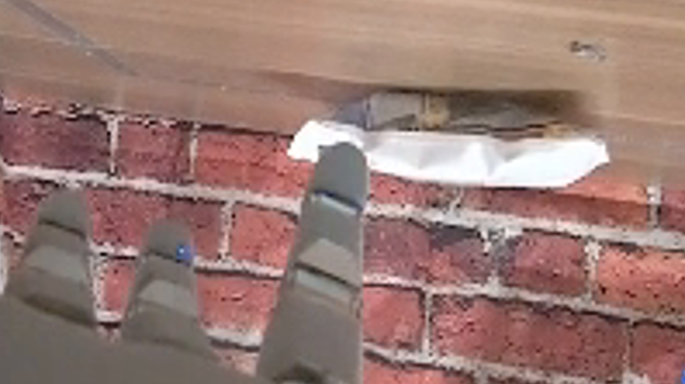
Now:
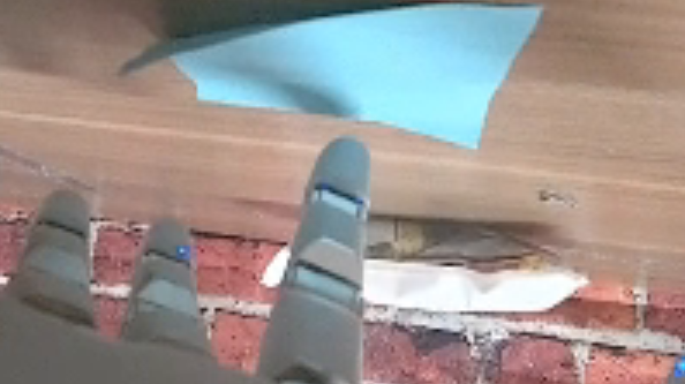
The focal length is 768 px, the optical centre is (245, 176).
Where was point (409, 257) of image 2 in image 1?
[435, 129]
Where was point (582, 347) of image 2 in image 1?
[594, 244]
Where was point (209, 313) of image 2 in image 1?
[228, 211]
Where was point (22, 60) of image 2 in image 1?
out of view
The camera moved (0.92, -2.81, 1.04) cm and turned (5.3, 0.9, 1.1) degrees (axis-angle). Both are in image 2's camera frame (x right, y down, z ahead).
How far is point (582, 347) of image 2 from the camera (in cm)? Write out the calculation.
In image 1: (594, 244)
Lens distortion: small, but non-square pixels can throw off triangulation
Depth by eye ≈ 75.1 cm
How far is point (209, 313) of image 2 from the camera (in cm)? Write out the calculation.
In image 1: (228, 211)
Lens distortion: small, but non-square pixels can throw off triangulation
Depth by eye ≈ 81.8 cm
